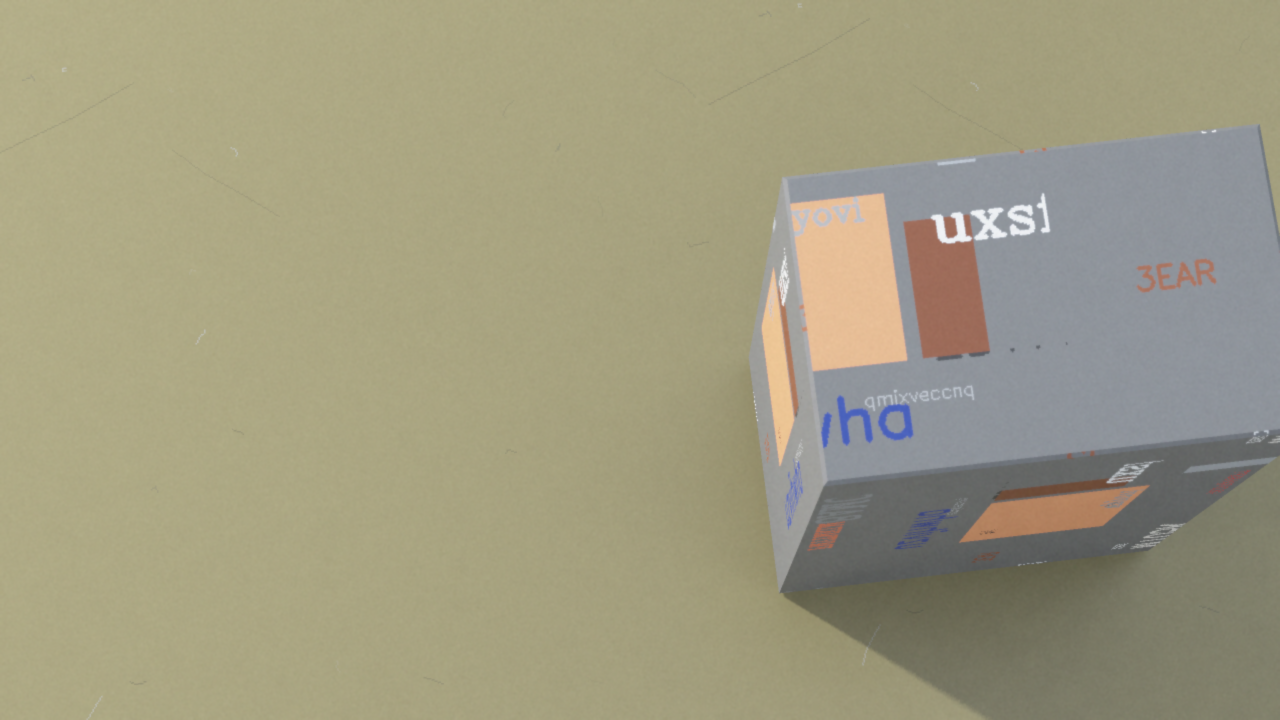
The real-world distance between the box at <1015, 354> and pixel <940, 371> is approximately 0.014 m.
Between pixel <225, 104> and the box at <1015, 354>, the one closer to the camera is the box at <1015, 354>.
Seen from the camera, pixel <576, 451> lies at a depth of 0.612 m.
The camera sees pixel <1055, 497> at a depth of 0.501 m.
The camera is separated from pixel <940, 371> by 0.457 m.
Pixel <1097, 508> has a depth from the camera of 0.523 m.
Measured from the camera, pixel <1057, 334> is 0.459 m away.
